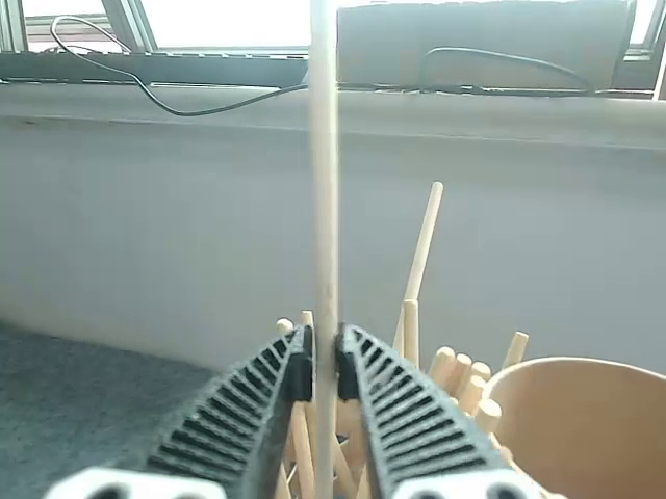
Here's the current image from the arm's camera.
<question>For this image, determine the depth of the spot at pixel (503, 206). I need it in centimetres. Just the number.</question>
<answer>45.9</answer>
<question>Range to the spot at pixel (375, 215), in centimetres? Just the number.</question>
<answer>49.9</answer>
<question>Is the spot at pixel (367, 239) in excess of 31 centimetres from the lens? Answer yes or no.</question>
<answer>Yes.</answer>
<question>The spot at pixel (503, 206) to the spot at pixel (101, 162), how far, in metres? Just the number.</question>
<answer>0.471</answer>
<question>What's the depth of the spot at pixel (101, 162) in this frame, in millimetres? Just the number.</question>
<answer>575</answer>
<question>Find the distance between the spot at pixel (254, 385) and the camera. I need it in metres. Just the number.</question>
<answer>0.105</answer>
